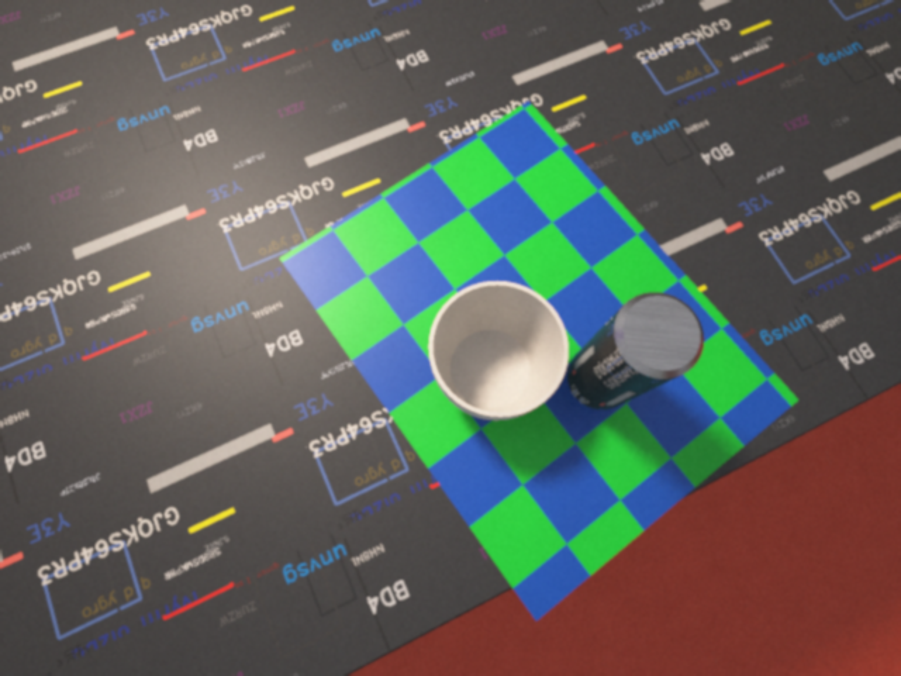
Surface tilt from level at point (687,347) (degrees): 0
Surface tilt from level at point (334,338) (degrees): 2
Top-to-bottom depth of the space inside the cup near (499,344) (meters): 0.069
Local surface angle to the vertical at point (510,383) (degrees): 90
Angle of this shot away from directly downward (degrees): 16
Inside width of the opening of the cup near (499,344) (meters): 0.091
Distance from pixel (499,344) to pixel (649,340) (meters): 0.154
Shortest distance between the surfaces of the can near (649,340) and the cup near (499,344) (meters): 0.014
